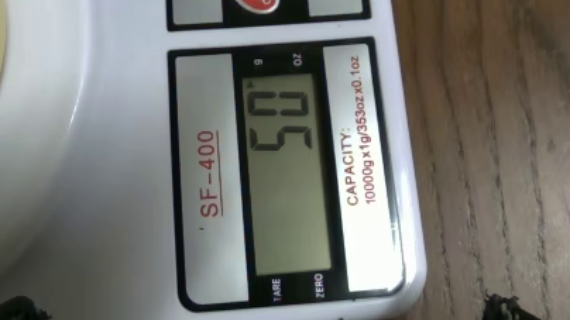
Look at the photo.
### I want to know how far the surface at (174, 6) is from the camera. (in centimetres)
about 12.5 cm

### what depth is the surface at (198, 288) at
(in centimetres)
about 11.0 cm

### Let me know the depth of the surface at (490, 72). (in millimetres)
about 138 mm

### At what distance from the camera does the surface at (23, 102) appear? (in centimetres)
about 10.7 cm

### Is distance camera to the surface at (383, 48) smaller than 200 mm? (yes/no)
yes

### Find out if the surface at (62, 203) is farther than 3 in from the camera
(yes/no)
yes

